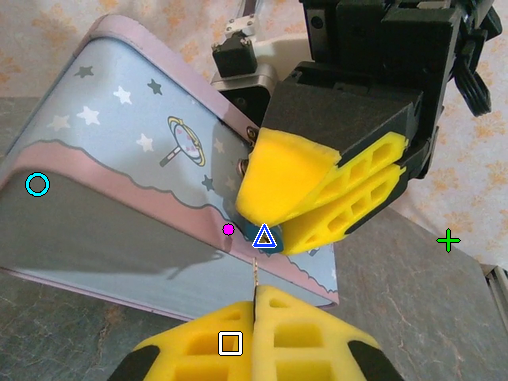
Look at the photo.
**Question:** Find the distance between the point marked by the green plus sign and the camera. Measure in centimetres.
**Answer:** 65 cm, roughly.

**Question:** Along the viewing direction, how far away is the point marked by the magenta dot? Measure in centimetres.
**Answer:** Somewhere near 12 cm.

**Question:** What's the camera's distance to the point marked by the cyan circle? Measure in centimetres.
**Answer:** 8 cm.

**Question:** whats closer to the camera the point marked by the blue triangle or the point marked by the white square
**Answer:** Pretty sure it's the point marked by the white square.

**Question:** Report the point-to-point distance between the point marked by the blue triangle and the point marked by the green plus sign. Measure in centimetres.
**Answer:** Roughly 68 cm.

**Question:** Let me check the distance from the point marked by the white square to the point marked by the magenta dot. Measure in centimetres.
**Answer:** approx 5 cm

